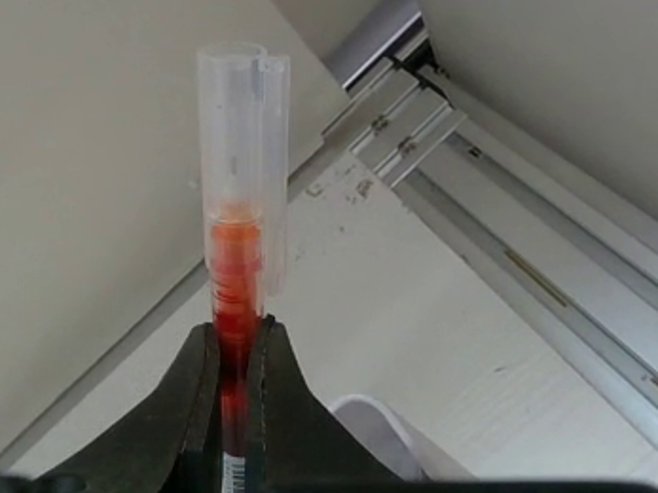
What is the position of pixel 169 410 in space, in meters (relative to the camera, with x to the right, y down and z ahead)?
(-0.021, 0.021, 0.096)

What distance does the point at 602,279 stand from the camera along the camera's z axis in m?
0.340

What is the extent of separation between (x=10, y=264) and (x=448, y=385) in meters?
0.242

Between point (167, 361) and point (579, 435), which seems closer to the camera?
point (579, 435)

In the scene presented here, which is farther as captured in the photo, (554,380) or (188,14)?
(188,14)

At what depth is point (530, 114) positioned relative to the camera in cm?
40.9

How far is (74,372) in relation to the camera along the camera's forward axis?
470 millimetres

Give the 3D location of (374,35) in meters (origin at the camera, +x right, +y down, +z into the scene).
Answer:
(0.028, -0.132, 0.472)

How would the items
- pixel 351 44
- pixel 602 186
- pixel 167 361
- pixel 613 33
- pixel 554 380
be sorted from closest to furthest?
pixel 613 33 → pixel 554 380 → pixel 602 186 → pixel 167 361 → pixel 351 44

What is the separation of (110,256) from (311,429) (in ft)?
1.191

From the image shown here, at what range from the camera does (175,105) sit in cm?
39.4

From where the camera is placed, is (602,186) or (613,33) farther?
(602,186)

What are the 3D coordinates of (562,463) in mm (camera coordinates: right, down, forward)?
(88, 83, 292)

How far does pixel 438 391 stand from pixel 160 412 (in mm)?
251

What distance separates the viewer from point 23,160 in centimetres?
36.7

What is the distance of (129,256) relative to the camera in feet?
1.441

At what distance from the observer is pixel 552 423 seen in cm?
30.2

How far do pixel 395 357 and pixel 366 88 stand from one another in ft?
0.626

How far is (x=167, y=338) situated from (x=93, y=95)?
0.484 feet

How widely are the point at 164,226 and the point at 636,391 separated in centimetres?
26.5

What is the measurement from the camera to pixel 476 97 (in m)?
0.449

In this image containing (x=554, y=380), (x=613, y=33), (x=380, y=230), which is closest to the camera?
(x=613, y=33)

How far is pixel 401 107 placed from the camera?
453mm
